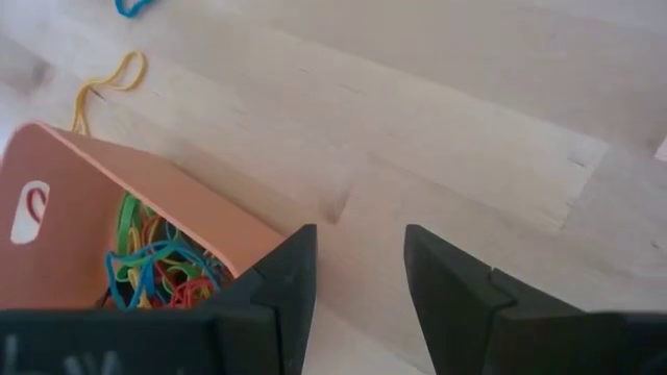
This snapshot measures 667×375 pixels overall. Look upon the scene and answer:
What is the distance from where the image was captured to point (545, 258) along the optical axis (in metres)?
0.155

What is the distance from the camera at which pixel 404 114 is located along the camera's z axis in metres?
0.182

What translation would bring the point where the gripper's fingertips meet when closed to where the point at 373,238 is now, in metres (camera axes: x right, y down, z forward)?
(0.013, 0.010, 0.081)

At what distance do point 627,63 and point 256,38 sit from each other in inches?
7.83

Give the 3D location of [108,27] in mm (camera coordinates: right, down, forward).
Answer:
(-193, -137, 288)

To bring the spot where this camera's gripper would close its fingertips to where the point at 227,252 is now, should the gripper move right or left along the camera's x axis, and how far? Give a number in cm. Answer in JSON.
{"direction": "left", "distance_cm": 5.2}

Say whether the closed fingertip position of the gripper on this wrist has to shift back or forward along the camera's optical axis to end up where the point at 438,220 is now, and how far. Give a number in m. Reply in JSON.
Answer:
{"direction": "forward", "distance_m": 0.066}

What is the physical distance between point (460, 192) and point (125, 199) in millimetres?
242

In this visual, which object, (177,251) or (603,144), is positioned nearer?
(603,144)

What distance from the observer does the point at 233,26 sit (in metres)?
0.231

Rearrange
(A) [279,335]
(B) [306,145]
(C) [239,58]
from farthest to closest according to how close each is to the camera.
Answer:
(C) [239,58]
(B) [306,145]
(A) [279,335]

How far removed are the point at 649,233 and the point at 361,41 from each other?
0.164 meters

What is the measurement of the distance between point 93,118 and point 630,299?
388 millimetres

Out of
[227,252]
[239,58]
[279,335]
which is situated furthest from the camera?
[239,58]

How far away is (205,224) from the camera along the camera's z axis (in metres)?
0.155

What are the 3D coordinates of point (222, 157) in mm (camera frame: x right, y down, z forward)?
(-76, -20, 235)

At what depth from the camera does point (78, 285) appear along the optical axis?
0.829 feet

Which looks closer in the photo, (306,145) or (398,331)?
(398,331)

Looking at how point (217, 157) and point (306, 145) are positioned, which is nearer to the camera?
point (306, 145)

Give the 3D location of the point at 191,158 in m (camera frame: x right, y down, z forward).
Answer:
(-0.103, -0.020, 0.248)

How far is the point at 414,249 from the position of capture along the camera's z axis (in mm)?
102

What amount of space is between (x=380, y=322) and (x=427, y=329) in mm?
102

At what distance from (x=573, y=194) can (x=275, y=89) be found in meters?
0.173

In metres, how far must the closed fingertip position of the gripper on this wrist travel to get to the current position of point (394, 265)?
0.083

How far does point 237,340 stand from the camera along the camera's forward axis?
3.7cm

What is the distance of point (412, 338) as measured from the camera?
181mm

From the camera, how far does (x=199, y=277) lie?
0.210m
